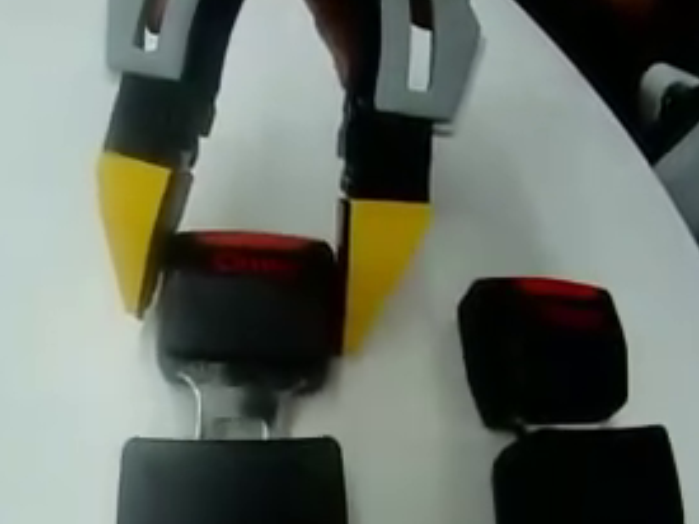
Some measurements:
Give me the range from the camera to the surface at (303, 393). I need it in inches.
The depth of the surface at (303, 393) is 6in.
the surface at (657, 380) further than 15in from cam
no
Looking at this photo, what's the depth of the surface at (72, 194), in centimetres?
In this image, the depth of the surface at (72, 194) is roughly 19cm.
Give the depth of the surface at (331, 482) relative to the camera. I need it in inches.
In camera coordinates, the surface at (331, 482) has a depth of 4in.
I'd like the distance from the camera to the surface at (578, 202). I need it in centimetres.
Looking through the camera, the surface at (578, 202) is about 25cm away.
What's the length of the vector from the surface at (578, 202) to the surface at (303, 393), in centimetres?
The actual distance between the surface at (578, 202) and the surface at (303, 393) is close to 17cm.
